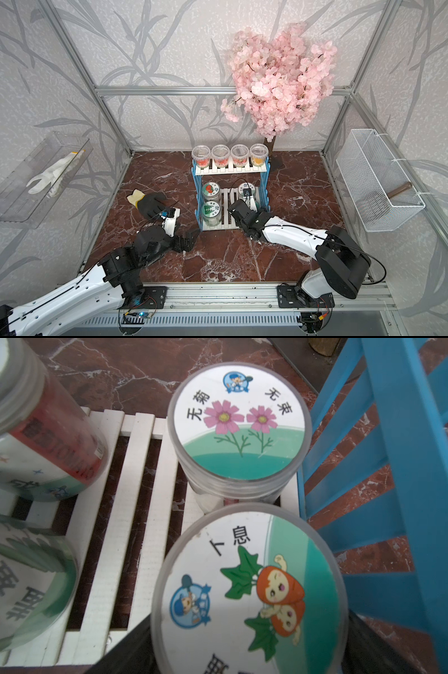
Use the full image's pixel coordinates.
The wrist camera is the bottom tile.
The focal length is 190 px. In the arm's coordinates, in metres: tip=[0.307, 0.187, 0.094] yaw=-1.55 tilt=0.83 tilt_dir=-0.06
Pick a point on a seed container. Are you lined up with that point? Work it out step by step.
Seed container: pixel (247, 593)
Where the gripper would land if lowered vertically: (252, 615)
Error right in the picture: about -0.004 m
Error up in the picture: about 0.010 m
Picture right, in the arm's axes = (cos(yaw), sin(yaw)) = (cos(-1.55), sin(-1.55)) = (0.021, -1.000)
Picture up, in the arm's axes = (-sin(yaw), cos(yaw)) = (1.000, 0.021)
Move = error right * picture right + error up * picture up = -0.004 * (0.021, -1.000) + 0.010 * (1.000, 0.021) = (0.010, 0.004) m
New position = tip + move = (0.307, 0.187) + (0.010, 0.004) = (0.317, 0.191) m
Length of the move = sqrt(0.010^2 + 0.004^2) = 0.011 m
Lined up (within 0.02 m)? 0.011 < 0.02, so yes
